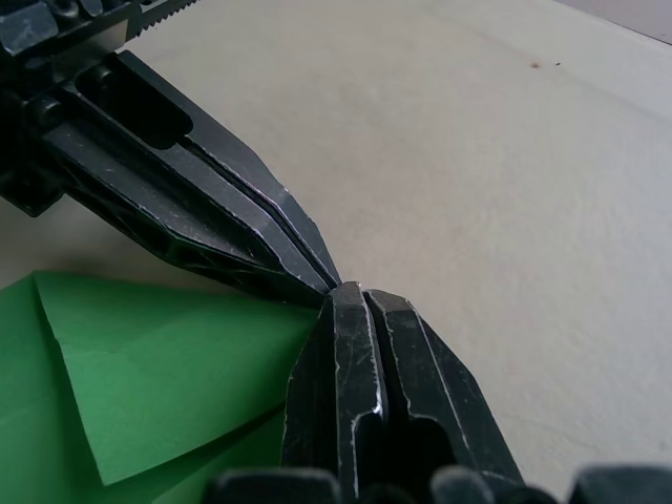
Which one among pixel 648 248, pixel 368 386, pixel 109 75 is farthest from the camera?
pixel 648 248

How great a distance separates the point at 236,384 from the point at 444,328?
2.01 inches

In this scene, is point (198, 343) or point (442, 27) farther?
point (442, 27)

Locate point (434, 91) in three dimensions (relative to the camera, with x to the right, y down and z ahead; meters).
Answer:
(0.037, -0.059, 0.154)

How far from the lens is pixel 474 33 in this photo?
0.17 m

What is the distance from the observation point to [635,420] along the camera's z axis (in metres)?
0.09

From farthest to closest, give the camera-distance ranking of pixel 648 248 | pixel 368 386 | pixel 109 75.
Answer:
pixel 648 248, pixel 109 75, pixel 368 386

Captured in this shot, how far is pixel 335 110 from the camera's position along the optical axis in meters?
0.15

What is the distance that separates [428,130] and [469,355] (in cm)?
8.0

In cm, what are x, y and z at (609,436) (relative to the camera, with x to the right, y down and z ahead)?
(5.8, 4.0, 8.7)

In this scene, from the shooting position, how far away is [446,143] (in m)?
0.14

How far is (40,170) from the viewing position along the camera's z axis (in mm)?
88

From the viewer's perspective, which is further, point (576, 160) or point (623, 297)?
point (576, 160)

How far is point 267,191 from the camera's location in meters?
0.09

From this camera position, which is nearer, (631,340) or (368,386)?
(368,386)

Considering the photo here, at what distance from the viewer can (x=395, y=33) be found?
0.578ft

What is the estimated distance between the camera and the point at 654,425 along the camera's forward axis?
8.8 centimetres

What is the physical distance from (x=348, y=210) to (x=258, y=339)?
4.8 cm

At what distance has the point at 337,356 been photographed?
6.6 cm

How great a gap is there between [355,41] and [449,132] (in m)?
0.07

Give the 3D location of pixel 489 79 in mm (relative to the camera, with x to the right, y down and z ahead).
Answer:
(59, -66, 157)

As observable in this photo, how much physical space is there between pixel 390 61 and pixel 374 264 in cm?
9.6

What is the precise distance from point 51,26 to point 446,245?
0.332 feet
